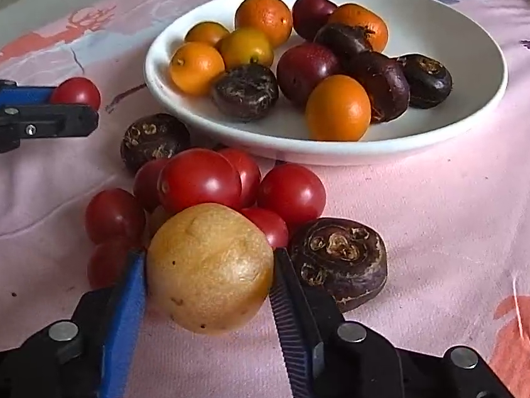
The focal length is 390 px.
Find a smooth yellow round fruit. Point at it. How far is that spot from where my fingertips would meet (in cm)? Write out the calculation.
Where the fingertips would meet: at (212, 268), depth ≈ 12.9 cm
Smooth yellow round fruit: at (208, 256), depth ≈ 10.6 cm
Ahead = object depth − fingertip depth = 10.6 − 12.9 = -2.3 cm
Right of the fingertips ≈ -0.1 cm
Down from the fingertips ≈ -1.0 cm
Total distance = √(ahead² + right² + down²) = √((-2.3)² + (-0.1)² + (-1.0)²) = 2.5 cm
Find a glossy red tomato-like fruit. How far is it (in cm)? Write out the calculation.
Pixel: (194, 176)
Edges: (158, 182), (239, 176)
Size in pixels = √((239 − 158)² + (182 − 176)²) = 81 px
True size ≈ 3.0 cm
Distance = focal length × true size ÷ size in pixels = 390 × 3.0 ÷ 81 = 14.4 cm
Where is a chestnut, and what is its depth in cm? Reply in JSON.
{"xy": [382, 77], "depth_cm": 18.6}
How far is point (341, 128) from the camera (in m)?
0.18
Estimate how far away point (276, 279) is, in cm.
10.8
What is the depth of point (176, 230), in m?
0.11
